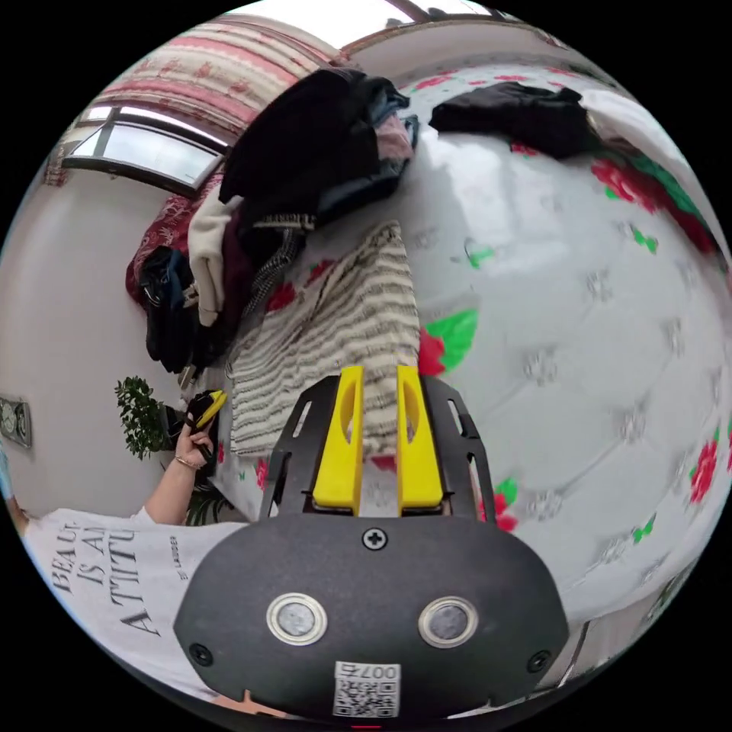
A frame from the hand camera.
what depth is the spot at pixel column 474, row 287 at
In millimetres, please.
208 mm
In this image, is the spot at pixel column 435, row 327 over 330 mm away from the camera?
no
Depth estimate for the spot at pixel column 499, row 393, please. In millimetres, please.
178 mm
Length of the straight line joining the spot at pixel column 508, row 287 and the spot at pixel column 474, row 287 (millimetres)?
38 mm
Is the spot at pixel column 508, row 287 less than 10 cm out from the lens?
no
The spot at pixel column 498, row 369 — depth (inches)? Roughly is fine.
7 in
